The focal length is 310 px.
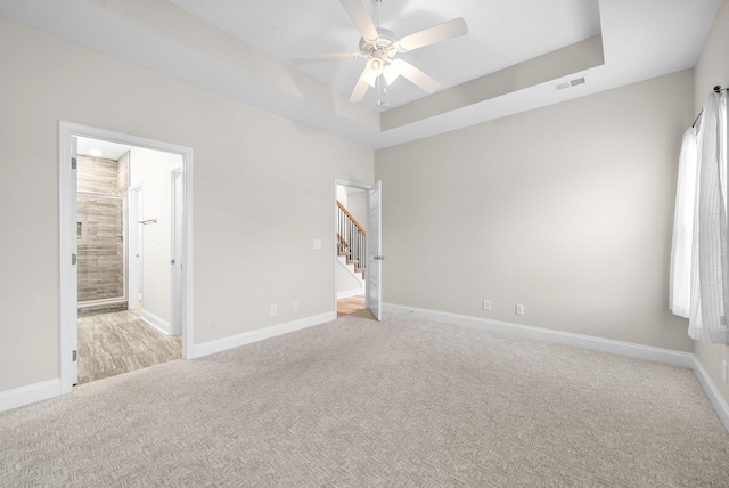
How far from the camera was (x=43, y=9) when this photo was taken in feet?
7.10

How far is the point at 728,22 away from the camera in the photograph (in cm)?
201

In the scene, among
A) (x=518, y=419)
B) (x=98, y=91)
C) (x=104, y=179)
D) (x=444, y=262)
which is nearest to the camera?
(x=518, y=419)

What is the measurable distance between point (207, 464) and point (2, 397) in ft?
5.89

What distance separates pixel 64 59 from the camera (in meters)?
2.48

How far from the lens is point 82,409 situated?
2.23 metres

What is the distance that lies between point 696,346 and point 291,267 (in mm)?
4288

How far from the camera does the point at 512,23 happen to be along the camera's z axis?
9.04ft

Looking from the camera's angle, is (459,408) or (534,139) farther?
(534,139)

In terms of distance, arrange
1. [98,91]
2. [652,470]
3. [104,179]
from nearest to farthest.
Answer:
[652,470]
[98,91]
[104,179]

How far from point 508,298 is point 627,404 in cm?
183

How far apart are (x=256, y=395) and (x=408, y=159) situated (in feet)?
13.1

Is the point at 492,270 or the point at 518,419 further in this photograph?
the point at 492,270

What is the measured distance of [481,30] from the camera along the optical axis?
9.34 ft

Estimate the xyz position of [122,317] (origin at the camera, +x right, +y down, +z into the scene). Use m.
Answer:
(-3.96, 1.20, 5.13)

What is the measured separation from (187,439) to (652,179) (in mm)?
4538

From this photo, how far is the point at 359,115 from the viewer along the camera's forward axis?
169 inches

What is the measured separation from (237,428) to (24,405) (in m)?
1.68

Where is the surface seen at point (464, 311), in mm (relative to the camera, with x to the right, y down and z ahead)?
(1422, 967, 4473)

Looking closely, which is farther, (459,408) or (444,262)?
(444,262)

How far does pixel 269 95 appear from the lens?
3.45 m

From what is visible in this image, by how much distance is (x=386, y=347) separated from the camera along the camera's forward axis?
3.54 meters

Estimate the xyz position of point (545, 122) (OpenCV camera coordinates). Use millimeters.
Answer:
(2171, -1459, 3770)
